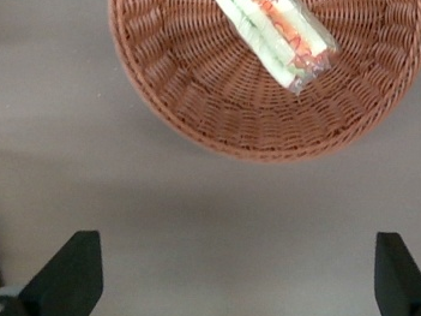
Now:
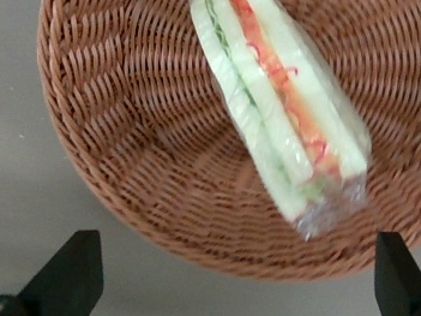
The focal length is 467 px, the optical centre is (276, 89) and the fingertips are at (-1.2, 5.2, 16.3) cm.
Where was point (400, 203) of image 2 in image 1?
[369, 91]
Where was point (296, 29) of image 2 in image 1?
out of view
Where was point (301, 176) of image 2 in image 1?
[288, 58]
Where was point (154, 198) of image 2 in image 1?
[199, 117]
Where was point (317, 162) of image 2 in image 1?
[296, 49]
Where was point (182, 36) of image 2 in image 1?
[201, 0]
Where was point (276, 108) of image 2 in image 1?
[267, 24]
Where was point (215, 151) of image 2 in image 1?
[236, 80]
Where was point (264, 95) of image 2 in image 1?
[259, 18]
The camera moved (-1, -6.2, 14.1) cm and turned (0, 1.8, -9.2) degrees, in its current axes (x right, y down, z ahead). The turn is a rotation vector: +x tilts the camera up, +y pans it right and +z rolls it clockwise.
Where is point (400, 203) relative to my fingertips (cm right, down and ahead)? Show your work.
Same point in image 1: (369, 91)
Lens distortion: small
Corrected for the turn = (369, 91) rotated by (0, -1.8, 9.2) degrees = (352, 105)
Disparity in y = 105 − 203 = -98 px
Pixels from centre = 105 − 89 = 16 px
Depth = (focal length × move down − pixels from centre × move ahead) / disparity = (467 × (-6.2) − 16 × 14.1) / (-98) = (-2895.4 − 225.6) / (-98) = -3121 / (-98) = 31.8 cm
Right of the camera = (x − centre x) × depth / focal length = (400 − 276) × 31.8 / 467 = 8.4 cm
Down from the camera = (y − centre y) × depth / focal length = (203 − 89) × 31.8 / 467 = 7.8 cm
Offset = (right, down, depth) − fingertips = (8.4, 7.8, 31.8) − (-1.2, 5.2, 16.3) = (9.6, 2.6, 15.5) cm
Between the fingers? no
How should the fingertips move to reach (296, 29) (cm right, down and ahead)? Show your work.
Same point in image 1: out of view, so can't triangulate
Depth ≈ 25.0 cm
Right of the camera = (x − centre x) × depth / focal length = (296 − 276) × 25.0 / 467 = 1.1 cm
Down from the camera = (y − centre y) × depth / focal length = (29 − 89) × 25.0 / 467 = -3.2 cm
Offset = (right, down, depth) − fingertips = (1.1, -3.2, 25.0) − (-1.2, 5.2, 16.3) = (2.3, -8.4, 8.7) cm
Between the fingers? no
